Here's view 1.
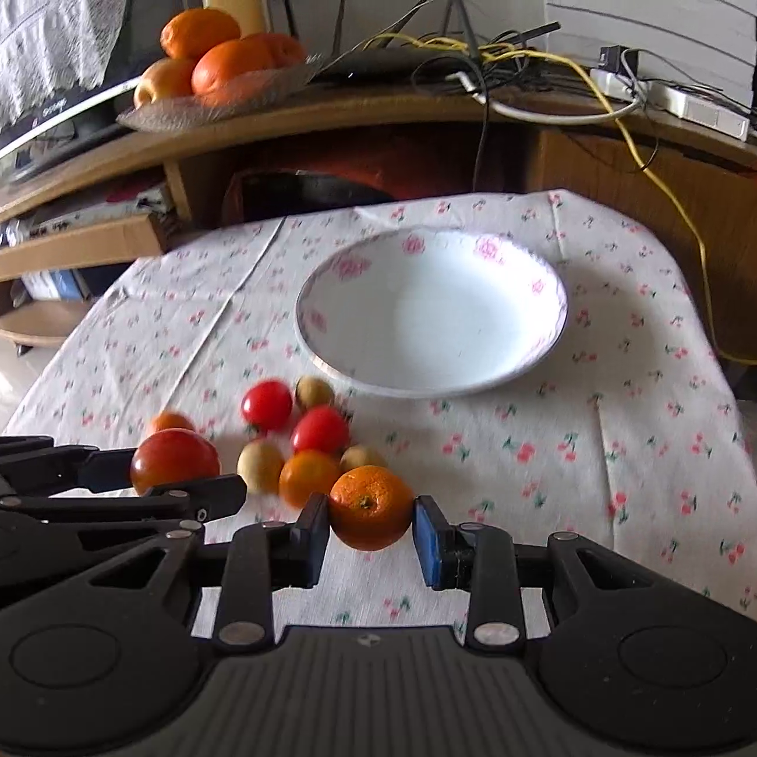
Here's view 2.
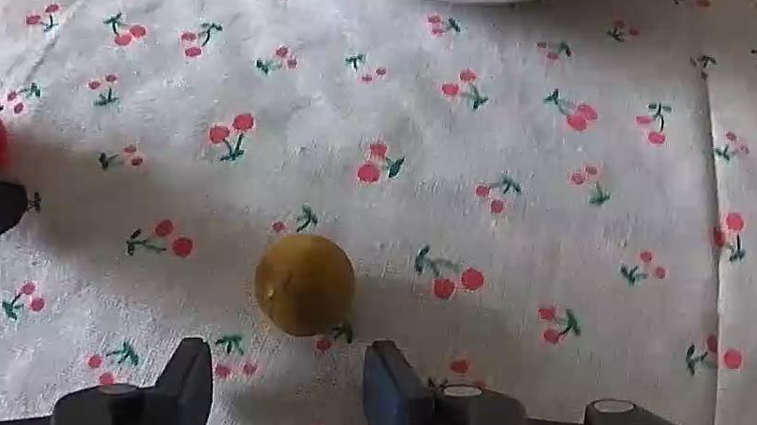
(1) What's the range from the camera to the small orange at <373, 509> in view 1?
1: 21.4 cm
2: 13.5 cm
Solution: 2: 13.5 cm
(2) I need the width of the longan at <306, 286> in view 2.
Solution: 2.4 cm
